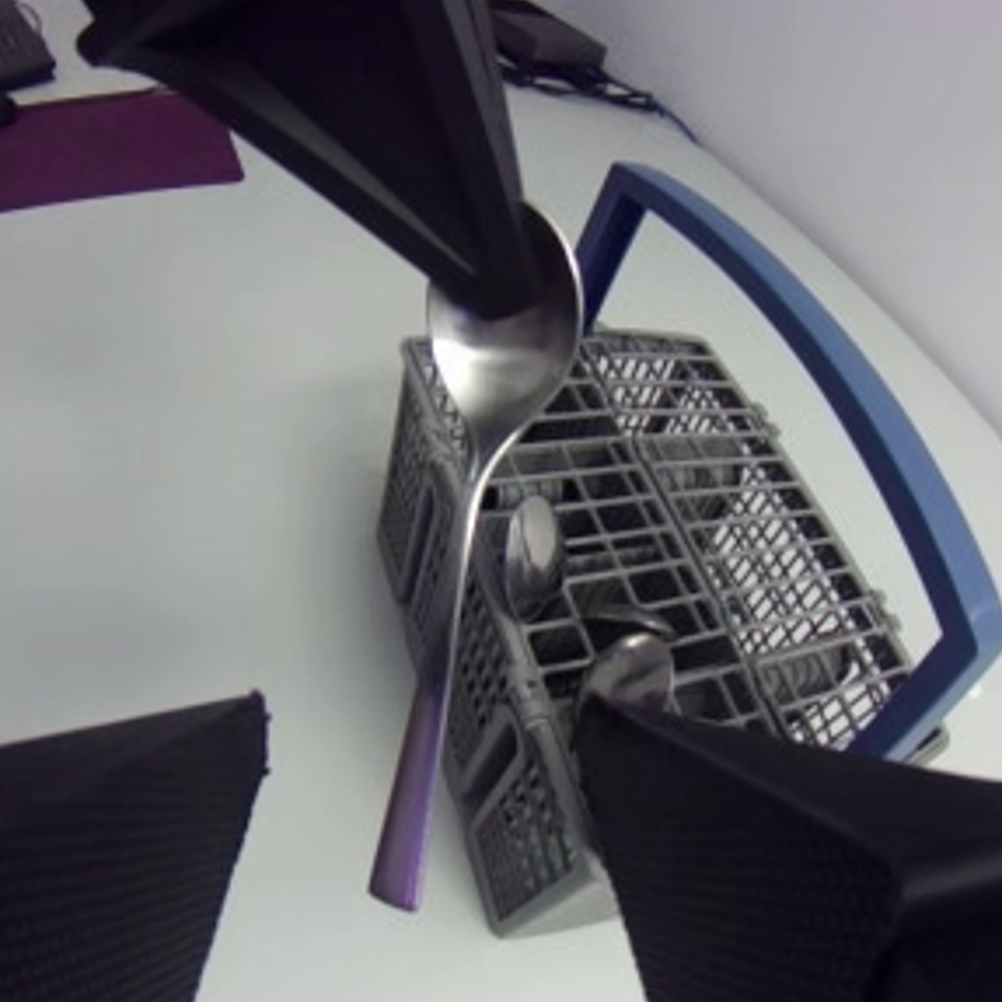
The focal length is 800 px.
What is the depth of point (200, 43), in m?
0.10
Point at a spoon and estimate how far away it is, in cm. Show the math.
Location: (528, 535)
Edge pixels: (534, 497), (534, 609)
Size in the image = 609 - 497 = 112 px
Physical size: about 3.3 cm
Depth = focal length * physical size / size in the image = 800 * 3.3 / 112 = 23.6 cm
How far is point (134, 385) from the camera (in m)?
0.44
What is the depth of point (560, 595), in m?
0.24
